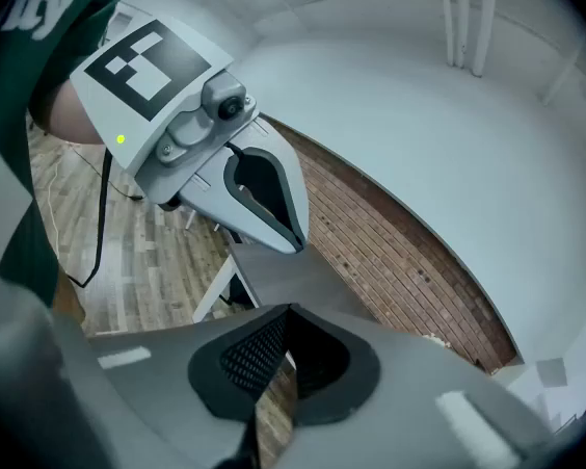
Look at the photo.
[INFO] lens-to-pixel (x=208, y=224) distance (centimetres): 173
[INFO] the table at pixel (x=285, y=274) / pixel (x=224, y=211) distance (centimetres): 67
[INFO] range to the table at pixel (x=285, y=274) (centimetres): 74
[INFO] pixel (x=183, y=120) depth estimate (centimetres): 7
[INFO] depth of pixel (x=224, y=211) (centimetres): 10
